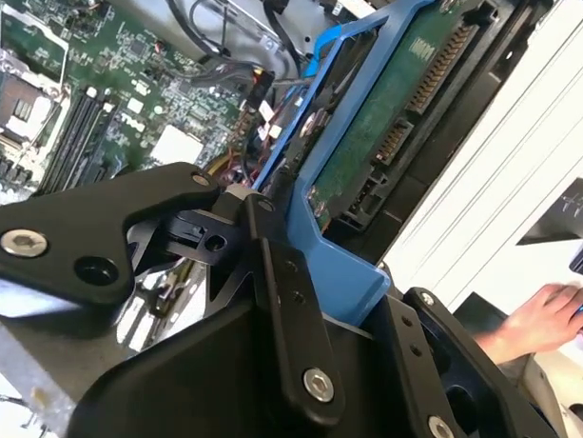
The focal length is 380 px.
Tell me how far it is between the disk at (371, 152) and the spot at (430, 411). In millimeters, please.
74 millimeters
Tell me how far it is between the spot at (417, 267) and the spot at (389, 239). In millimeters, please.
468 millimeters
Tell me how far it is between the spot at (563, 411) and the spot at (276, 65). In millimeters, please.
1032 millimeters
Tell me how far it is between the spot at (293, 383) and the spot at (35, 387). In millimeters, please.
42 millimeters
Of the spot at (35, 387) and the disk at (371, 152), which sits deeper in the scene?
the disk at (371, 152)
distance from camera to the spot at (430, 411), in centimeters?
7.5 centimeters
